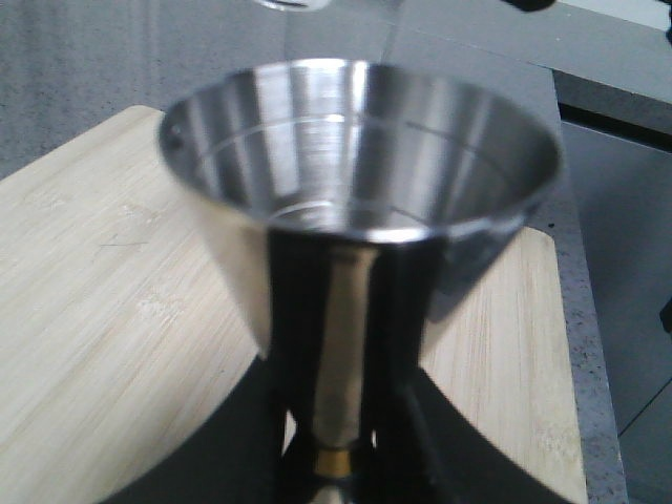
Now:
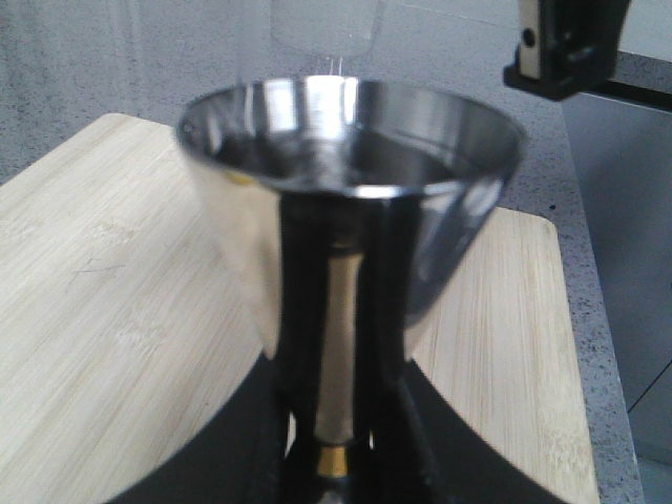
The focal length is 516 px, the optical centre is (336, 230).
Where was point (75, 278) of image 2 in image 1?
[100, 250]
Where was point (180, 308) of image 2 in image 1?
[198, 284]
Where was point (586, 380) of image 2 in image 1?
[577, 382]
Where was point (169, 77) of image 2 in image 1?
[191, 78]
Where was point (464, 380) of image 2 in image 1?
[463, 370]
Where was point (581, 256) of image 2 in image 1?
[576, 272]
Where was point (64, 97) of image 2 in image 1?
[91, 88]
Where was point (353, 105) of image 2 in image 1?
moved
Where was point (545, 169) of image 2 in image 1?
hidden
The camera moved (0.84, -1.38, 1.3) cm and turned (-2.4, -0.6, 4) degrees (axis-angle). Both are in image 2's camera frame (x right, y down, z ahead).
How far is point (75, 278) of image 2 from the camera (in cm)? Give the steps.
In image 1: (100, 250)
Lens distortion: small
Without the rotation = (100, 250) rotated by (2.4, 0.6, -4) degrees = (108, 244)
Disparity in y = 244 - 278 = -34 px
Pixels from centre = 244 - 230 = 14 px
Depth = (focal length · move down - pixels from centre · move ahead) / disparity = (516 · (-1.38) - 14 · 1.3) / (-34) = (-712.08 - 18.2) / (-34) = -730.28 / (-34) = 21.5 cm
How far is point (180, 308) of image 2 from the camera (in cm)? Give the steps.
In image 1: (198, 284)
Lens distortion: small
Without the rotation = (198, 284) rotated by (2.4, 0.6, -4) degrees = (208, 271)
Disparity in y = 271 - 308 = -37 px
Pixels from centre = 271 - 230 = 41 px
Depth = (focal length · move down - pixels from centre · move ahead) / disparity = (516 · (-1.38) - 41 · 1.3) / (-37) = (-712.08 - 53.3) / (-37) = -765.38 / (-37) = 20.7 cm
